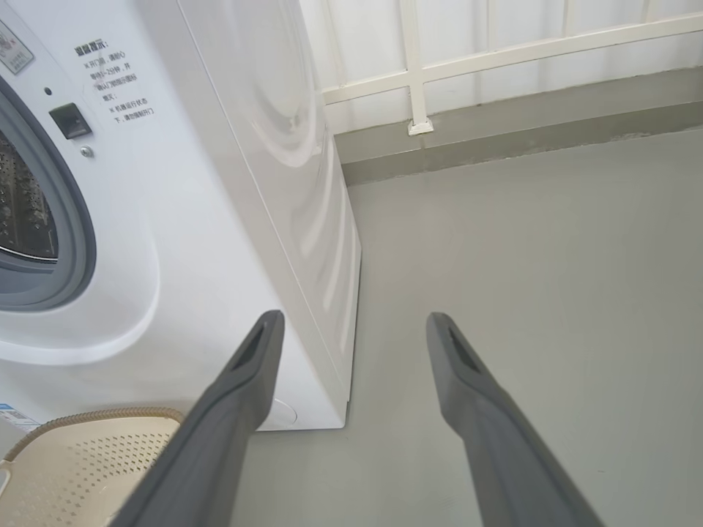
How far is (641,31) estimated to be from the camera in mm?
722

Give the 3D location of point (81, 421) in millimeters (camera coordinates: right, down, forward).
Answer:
(-322, 189, 417)

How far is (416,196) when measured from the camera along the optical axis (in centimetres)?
76.7

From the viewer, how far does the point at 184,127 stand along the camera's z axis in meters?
0.20

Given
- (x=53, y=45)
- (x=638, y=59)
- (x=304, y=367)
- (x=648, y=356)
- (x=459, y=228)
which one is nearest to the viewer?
(x=53, y=45)

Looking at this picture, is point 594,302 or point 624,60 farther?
point 624,60

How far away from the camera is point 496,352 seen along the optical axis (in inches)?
18.37

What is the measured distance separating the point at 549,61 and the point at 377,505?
935 millimetres

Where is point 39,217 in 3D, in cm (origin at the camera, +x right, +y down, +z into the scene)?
(-45.8, -6.8, 50.8)

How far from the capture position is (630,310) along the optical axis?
45.7cm

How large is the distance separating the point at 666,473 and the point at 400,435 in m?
0.26

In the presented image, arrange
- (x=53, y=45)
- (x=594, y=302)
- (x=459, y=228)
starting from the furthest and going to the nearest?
(x=459, y=228) > (x=594, y=302) > (x=53, y=45)

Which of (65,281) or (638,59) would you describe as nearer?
(65,281)

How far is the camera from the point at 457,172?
795 mm

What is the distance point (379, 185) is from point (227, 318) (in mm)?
612

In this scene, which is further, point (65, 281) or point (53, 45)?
point (65, 281)

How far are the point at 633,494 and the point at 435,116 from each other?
2.685ft

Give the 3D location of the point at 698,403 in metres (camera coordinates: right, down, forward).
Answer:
(0.355, 0.144, 0.361)

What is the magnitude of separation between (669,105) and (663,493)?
0.72 meters

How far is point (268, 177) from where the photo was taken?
0.28 m

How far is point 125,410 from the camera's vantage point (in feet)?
1.33

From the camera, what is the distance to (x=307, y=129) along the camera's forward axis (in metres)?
0.41

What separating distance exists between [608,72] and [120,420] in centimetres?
113.5
